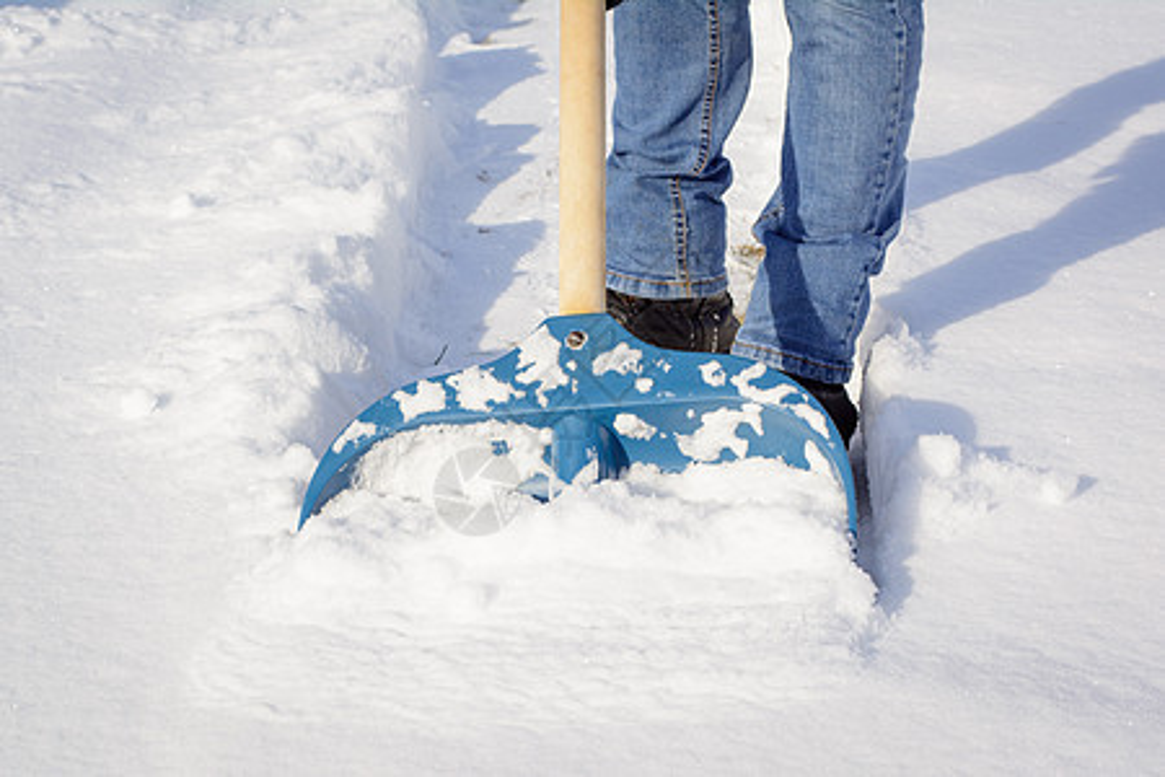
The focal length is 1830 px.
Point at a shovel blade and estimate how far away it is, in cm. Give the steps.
Pixel: (607, 407)
Opposite edges: (332, 444), (824, 413)
Apparent span = √((824 − 332)² + (444 − 413)²) = 493 px
Physical span ≈ 41.4 cm
Distance from the camera = focal length × physical span ÷ apparent span = 1830 × 41.4 ÷ 493 = 153.7 cm
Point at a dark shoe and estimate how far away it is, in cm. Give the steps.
Pixel: (676, 319)
Opposite edges: (607, 309), (739, 327)
Apparent span = √((739 − 607)² + (327 − 309)²) = 133 px
Physical span ≈ 13.2 cm
Distance from the camera = focal length × physical span ÷ apparent span = 1830 × 13.2 ÷ 133 = 181.6 cm
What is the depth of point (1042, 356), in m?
1.749
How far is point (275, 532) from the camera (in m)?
1.537
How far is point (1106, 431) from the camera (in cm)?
160.8
